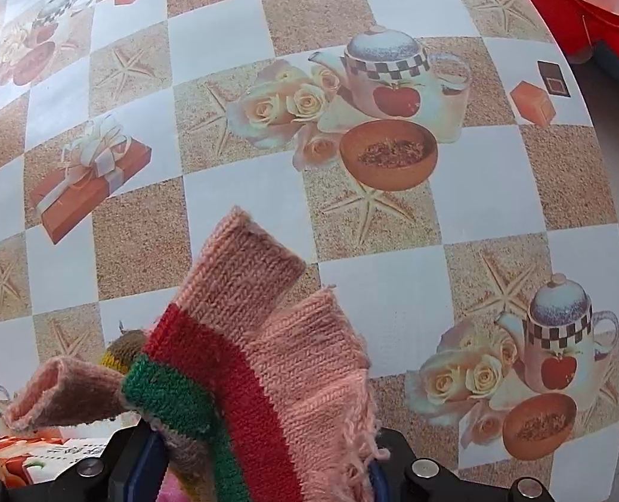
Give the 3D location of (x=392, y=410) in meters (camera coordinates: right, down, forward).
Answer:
(0.046, 0.081, 0.176)

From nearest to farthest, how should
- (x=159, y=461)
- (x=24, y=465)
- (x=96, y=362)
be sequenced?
(x=159, y=461) → (x=24, y=465) → (x=96, y=362)

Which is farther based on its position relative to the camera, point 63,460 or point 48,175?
point 48,175

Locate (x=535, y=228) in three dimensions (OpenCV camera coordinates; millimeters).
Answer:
(127, -17, 178)

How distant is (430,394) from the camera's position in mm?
175

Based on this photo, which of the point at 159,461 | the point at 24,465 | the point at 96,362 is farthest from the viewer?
the point at 96,362

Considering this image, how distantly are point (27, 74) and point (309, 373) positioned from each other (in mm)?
329

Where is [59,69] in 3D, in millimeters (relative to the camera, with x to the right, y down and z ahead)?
(-187, -155, 217)

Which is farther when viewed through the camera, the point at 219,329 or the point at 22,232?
the point at 22,232

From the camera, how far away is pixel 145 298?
0.632 feet

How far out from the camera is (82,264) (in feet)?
0.652

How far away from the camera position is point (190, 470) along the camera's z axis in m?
0.089

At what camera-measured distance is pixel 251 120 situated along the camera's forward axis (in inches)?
7.78

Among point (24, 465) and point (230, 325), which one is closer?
point (230, 325)

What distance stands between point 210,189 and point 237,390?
0.436 feet

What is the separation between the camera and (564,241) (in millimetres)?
175

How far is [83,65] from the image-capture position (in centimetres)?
21.4

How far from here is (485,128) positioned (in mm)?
186

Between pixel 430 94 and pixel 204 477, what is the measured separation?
211 mm

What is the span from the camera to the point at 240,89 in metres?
0.200

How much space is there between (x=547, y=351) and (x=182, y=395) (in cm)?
19.0

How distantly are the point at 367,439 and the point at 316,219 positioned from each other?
0.408 ft

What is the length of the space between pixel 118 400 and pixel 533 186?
219 millimetres
